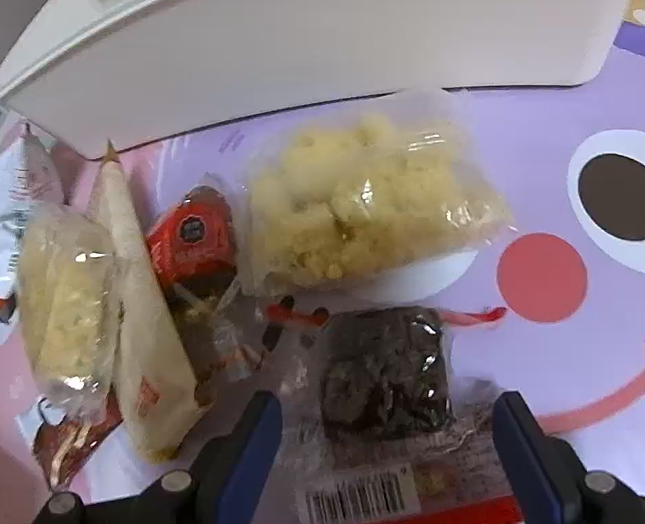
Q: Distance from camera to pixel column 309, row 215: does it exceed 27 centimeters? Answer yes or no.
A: no
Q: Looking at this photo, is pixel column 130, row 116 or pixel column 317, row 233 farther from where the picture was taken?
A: pixel column 130, row 116
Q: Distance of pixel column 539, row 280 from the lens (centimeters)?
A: 12.8
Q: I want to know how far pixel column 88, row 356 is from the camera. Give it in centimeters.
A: 14.2
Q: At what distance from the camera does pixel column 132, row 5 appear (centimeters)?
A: 12.2
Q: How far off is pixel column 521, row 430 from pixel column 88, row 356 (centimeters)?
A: 15.0
